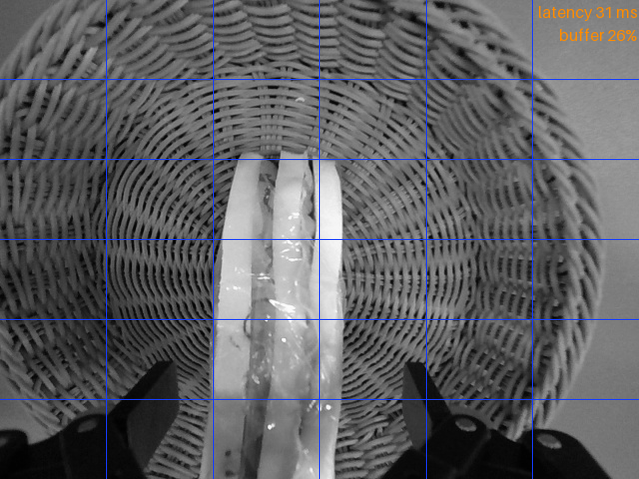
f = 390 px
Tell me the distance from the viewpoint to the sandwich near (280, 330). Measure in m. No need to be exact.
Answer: 0.14
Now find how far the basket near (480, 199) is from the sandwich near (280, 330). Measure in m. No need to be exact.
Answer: 0.12
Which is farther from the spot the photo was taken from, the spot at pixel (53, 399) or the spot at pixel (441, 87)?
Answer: spot at pixel (53, 399)
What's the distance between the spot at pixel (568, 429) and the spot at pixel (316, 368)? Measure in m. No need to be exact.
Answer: 0.20
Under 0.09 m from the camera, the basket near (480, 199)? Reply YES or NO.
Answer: NO
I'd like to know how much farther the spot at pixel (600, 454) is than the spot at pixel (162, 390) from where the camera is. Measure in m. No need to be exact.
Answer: 0.11
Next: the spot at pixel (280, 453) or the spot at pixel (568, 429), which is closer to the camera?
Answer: spot at pixel (280, 453)
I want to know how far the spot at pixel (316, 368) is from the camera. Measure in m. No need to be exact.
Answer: 0.15
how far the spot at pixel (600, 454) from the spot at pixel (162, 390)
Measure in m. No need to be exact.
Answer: 0.27
